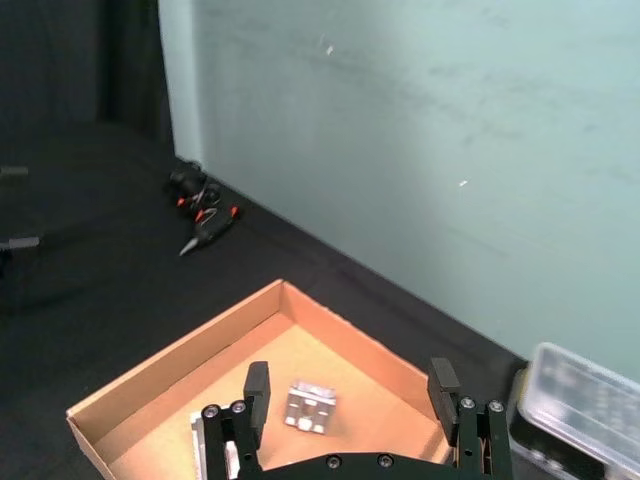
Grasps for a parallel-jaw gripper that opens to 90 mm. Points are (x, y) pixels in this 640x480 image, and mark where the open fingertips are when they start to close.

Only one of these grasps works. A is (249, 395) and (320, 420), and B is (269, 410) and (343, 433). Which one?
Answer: B

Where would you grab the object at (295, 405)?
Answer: [[268, 425], [344, 404]]

